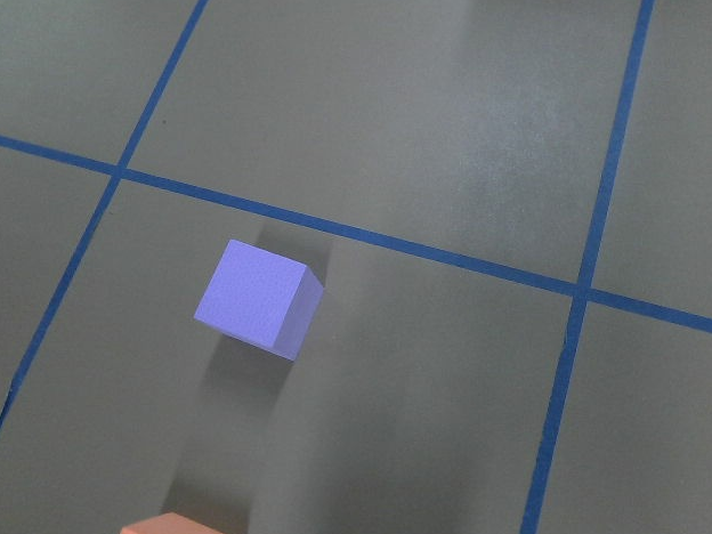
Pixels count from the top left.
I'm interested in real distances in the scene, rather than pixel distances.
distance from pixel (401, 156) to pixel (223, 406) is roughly 246 millimetres
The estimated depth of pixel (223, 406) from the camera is 401 millimetres.
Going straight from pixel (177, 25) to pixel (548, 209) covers 393 millimetres.
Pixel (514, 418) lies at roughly 369 millimetres from the camera.
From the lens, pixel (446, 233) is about 416 millimetres away.
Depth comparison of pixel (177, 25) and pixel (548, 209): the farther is pixel (177, 25).
